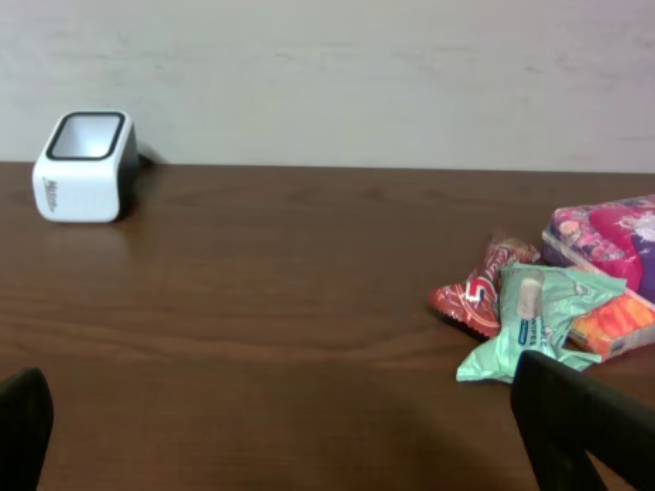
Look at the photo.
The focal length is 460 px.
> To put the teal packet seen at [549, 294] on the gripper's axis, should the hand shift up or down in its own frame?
down
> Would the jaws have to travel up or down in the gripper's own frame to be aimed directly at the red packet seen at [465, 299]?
down
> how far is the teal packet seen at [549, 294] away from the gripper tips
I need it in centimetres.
30
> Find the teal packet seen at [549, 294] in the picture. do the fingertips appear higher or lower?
lower
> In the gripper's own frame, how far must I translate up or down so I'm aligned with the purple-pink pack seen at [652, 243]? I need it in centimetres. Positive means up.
-8
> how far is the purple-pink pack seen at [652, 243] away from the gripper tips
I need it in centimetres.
38
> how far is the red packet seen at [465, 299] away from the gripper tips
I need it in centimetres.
27
